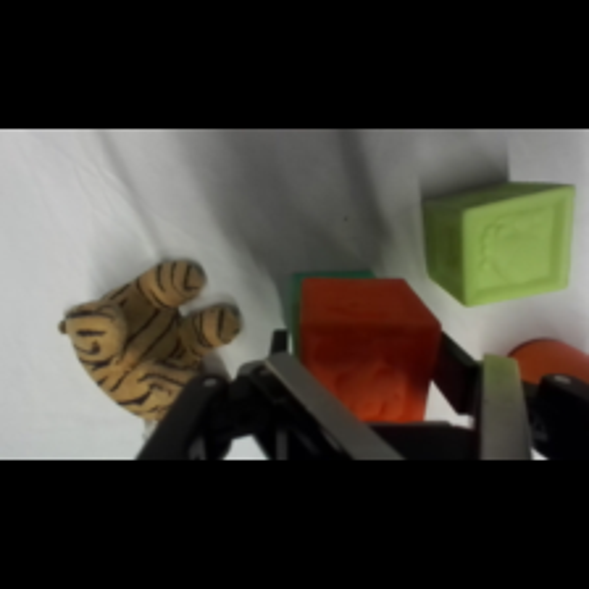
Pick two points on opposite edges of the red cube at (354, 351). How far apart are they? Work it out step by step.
True span ≈ 5.2 cm
Opposite edges: (301, 351), (437, 351)
Span in pixels = 437 - 301 = 136 px
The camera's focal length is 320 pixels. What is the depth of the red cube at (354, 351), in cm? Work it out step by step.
Depth = focal length · true span / span in pixels = 320 · 5.2 / 136 = 12.2 cm
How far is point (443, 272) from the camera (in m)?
0.191
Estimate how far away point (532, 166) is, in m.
0.195
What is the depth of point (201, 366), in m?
0.245
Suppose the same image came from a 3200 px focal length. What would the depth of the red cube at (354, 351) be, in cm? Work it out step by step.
Depth = focal length · true span / span in pixels = 3200 · 5.2 / 136 = 122.4 cm
